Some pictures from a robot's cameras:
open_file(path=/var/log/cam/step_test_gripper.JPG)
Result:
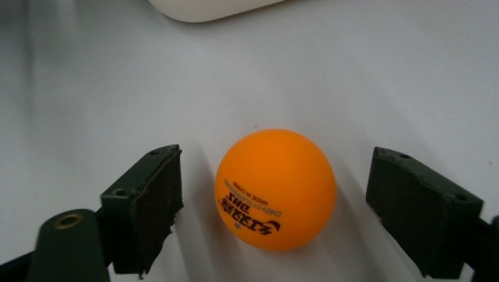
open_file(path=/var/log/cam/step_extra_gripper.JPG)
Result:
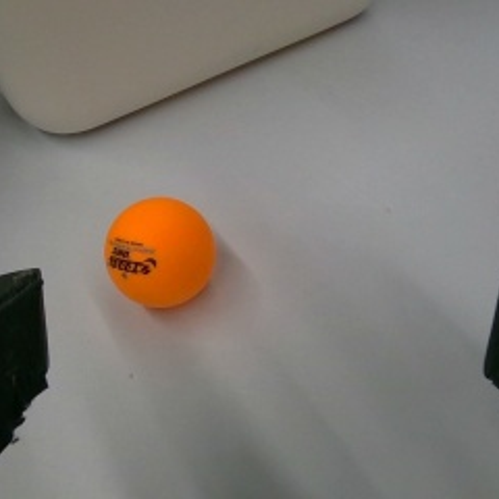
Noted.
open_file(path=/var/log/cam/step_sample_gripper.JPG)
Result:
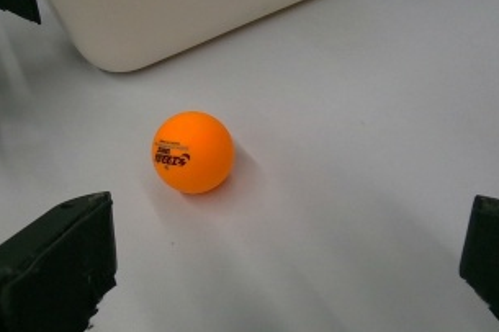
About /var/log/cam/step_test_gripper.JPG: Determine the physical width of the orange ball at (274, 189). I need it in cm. I'd estimate 3.8 cm.
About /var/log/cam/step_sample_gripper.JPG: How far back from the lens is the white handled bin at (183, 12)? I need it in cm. 23.7 cm or so.
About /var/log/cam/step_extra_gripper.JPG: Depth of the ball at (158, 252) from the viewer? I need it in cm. 14.8 cm from the camera.
